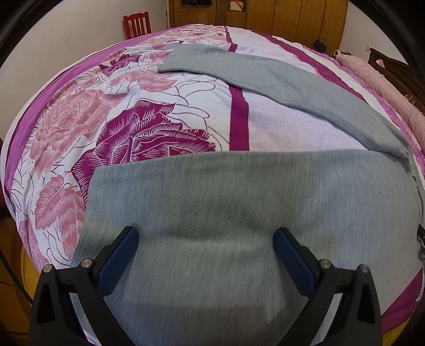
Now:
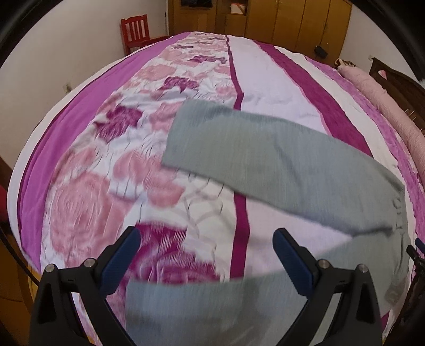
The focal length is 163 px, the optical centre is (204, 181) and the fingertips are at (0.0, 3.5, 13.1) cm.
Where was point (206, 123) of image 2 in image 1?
[202, 55]
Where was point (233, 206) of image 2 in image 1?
[228, 90]
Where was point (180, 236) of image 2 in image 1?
[167, 109]
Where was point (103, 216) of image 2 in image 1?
[90, 109]
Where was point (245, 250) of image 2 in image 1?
[246, 121]
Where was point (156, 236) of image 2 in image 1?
[140, 111]
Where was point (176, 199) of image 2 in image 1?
[167, 87]
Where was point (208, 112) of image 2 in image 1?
[203, 50]
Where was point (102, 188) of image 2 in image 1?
[97, 94]
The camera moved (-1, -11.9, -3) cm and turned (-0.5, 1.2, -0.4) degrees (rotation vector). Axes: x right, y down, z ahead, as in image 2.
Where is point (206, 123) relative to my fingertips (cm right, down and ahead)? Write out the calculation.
Same point in image 1: (202, 55)
Lens distortion: too large to triangulate
Depth by eye ≈ 23.6 cm
Right of the camera ≈ 0.3 cm
Down from the camera ≈ -8.8 cm
Offset = (right, down, depth) − fingertips = (0.3, -8.8, 23.6) − (0.0, 3.5, 13.1) = (0.3, -12.3, 10.5) cm
Between the fingers? no
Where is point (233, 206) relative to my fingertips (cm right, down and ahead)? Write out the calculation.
Same point in image 1: (228, 90)
Lens distortion: too large to triangulate
Depth by eye ≈ 17.3 cm
Right of the camera = (x − centre x) × depth / focal length = (233 − 204) × 17.3 / 163 = 3.1 cm
Down from the camera = (y − centre y) × depth / focal length = (206 − 181) × 17.3 / 163 = 2.7 cm
Offset = (right, down, depth) − fingertips = (3.1, 2.7, 17.3) − (0.0, 3.5, 13.1) = (3.1, -0.8, 4.2) cm
Between the fingers? no
